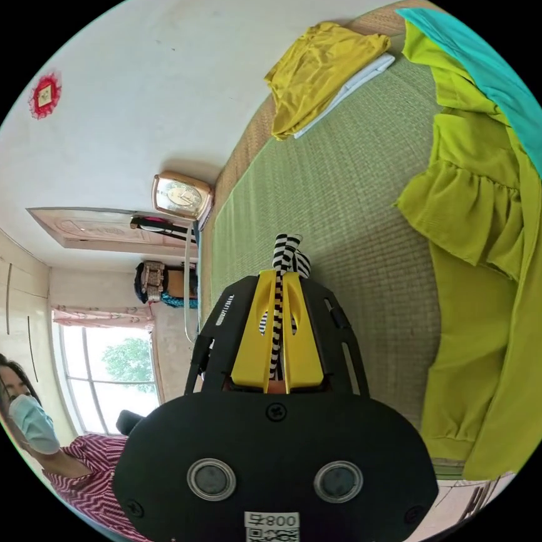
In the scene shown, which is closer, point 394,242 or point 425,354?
point 425,354

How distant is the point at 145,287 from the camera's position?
1.779m

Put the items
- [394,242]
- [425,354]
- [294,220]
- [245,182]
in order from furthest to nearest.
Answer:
[245,182]
[294,220]
[394,242]
[425,354]

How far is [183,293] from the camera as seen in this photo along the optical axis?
2.159 m

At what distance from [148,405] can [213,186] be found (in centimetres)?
342.8

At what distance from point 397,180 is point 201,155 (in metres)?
0.819

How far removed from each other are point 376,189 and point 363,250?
7.9 centimetres

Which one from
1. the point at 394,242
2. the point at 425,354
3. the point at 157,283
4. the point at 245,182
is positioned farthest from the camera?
the point at 157,283

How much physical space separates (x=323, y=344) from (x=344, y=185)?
9.12 inches

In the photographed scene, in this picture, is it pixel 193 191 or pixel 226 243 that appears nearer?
pixel 226 243

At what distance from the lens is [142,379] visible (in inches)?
82.28

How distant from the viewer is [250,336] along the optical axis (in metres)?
0.074

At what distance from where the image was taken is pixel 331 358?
0.064m

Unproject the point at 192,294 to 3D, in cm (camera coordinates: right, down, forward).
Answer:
(-106.4, 30.5, 221.3)

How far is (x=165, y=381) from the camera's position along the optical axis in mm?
2201

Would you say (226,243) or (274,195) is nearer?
(274,195)

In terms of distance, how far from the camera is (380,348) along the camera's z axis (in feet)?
0.543

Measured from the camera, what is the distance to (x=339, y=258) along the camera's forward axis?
0.227 metres

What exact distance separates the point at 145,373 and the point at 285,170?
3.340 metres

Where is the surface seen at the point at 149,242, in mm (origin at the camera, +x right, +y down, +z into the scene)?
(-1327, -313, 1641)

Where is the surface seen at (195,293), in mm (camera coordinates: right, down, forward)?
(-1002, 294, 2201)

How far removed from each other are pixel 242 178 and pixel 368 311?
0.552 meters

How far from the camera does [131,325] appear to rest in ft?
6.756
